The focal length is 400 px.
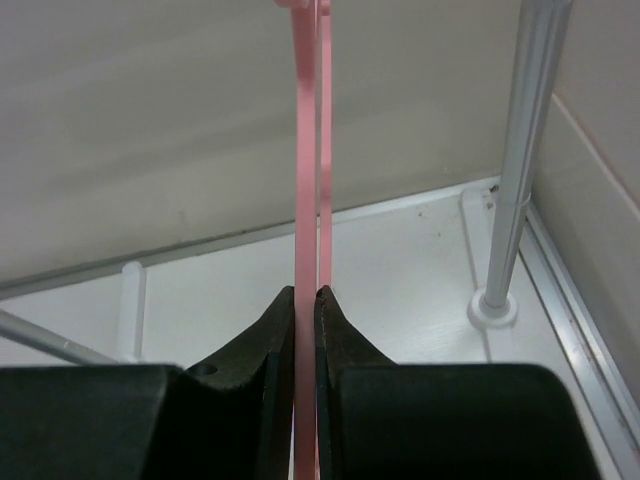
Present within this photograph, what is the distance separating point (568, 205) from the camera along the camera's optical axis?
512 millimetres

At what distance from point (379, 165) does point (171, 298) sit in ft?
1.29

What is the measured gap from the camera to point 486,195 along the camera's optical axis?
23.58 inches

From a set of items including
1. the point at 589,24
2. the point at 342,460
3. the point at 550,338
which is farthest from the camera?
the point at 550,338

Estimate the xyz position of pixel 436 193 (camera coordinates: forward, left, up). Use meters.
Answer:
(0.634, -0.184, 0.079)

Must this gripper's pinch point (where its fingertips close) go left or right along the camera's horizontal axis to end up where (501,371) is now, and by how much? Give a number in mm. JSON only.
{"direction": "right", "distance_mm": 21}

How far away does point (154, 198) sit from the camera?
0.60 meters

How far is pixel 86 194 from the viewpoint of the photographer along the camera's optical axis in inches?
22.88

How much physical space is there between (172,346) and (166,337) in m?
0.02

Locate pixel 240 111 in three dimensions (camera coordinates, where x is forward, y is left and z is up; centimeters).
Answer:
(49.6, 10.2, 16.5)

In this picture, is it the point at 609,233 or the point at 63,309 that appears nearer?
the point at 609,233

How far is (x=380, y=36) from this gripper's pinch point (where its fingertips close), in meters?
0.39

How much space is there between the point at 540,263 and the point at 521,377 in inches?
23.10

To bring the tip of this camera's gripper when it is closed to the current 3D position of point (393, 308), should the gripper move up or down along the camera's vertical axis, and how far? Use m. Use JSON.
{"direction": "down", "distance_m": 0.071}

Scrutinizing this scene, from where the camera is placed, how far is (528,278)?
53.4 cm

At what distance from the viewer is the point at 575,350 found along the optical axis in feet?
1.56

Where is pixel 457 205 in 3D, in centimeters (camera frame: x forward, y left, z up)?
(61.4, -21.1, 5.8)

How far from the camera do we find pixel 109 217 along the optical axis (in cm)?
62.6

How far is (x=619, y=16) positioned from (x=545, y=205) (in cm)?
27.2

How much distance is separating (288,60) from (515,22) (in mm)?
262

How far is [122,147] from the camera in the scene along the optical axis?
20.53 inches

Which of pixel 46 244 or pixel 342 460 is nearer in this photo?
pixel 342 460

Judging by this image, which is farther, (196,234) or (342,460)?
(196,234)

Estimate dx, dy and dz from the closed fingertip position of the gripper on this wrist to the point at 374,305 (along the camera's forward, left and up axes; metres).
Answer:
(0.407, -0.079, -0.069)

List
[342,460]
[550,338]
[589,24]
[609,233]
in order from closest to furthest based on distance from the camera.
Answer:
[342,460]
[589,24]
[609,233]
[550,338]

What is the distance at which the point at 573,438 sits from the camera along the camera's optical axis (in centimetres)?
3.1

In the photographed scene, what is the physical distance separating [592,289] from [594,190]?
0.13 meters
